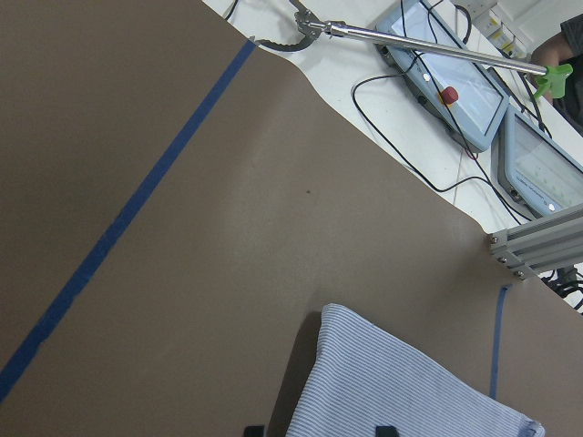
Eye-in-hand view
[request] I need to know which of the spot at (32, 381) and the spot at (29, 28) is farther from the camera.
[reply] The spot at (29, 28)
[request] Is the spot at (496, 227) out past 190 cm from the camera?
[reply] No
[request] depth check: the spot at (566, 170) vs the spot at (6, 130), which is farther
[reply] The spot at (566, 170)
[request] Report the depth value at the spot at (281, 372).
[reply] About 32.5 cm
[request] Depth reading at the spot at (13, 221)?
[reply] About 26.5 cm
